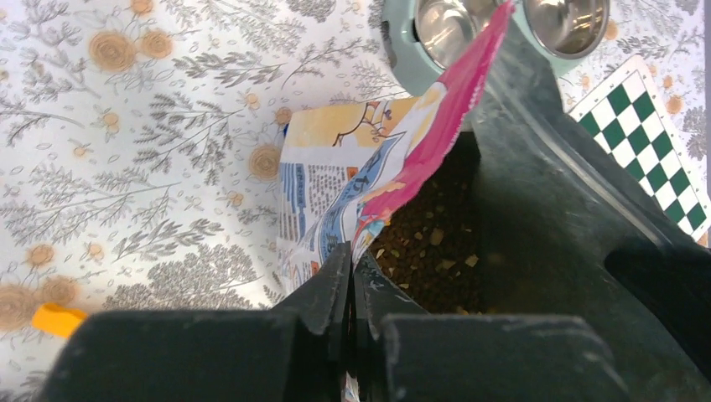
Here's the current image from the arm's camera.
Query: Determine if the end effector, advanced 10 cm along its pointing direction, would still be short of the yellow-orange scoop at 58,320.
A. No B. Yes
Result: A
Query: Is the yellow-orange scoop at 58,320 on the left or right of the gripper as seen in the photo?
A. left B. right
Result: A
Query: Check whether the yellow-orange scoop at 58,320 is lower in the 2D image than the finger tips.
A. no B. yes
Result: B
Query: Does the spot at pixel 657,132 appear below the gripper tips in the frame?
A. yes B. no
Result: B
